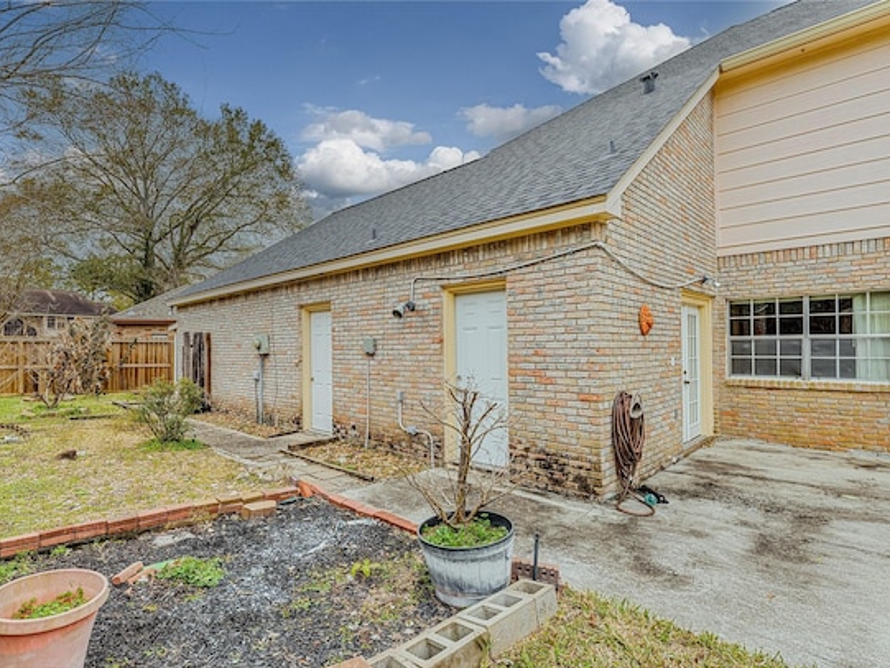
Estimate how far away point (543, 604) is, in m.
2.56
